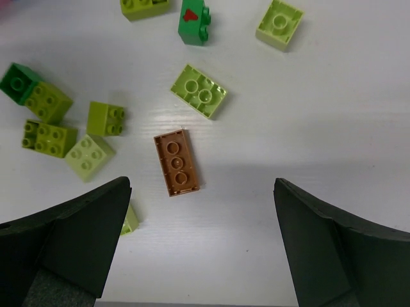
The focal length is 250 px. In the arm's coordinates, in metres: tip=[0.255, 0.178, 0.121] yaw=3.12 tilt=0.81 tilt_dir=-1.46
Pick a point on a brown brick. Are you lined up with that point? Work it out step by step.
Brown brick: at (176, 163)
Going straight down, the gripper lands at: (221, 162)
Error right in the picture ≈ -0.045 m
Error up in the picture ≈ -0.001 m
Picture right, in the arm's axes = (cos(yaw), sin(yaw)) = (cos(3.12), sin(3.12)) = (-1.000, 0.022)
Picture up, in the arm's axes = (-sin(yaw), cos(yaw)) = (-0.022, -1.000)
Move = error right · picture right + error up · picture up = -0.045 · (-1.000, 0.022) + (-0.001) · (-0.022, -1.000) = (0.045, 0.000) m
Target = tip + move = (0.255, 0.178) + (0.045, 0.000) = (0.300, 0.178) m
Distance to move = √(0.045² + 0.000²) = 0.045 m
Lined up (within 0.02 m)? 0.045 ≥ 0.02, so no
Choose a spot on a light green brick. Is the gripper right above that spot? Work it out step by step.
Light green brick: at (199, 91)
Going straight down, the gripper lands at: (221, 162)
Error right in the picture ≈ -0.018 m
Error up in the picture ≈ 0.069 m
Picture right, in the arm's axes = (cos(yaw), sin(yaw)) = (cos(3.12), sin(3.12)) = (-1.000, 0.022)
Picture up, in the arm's axes = (-sin(yaw), cos(yaw)) = (-0.022, -1.000)
Move = error right · picture right + error up · picture up = -0.018 · (-1.000, 0.022) + 0.069 · (-0.022, -1.000) = (0.016, -0.069) m
Target = tip + move = (0.255, 0.178) + (0.016, -0.069) = (0.271, 0.109) m
Distance to move = √(0.016² + (-0.069)²) = 0.071 m
Lined up (within 0.02 m)? 0.071 ≥ 0.02, so no
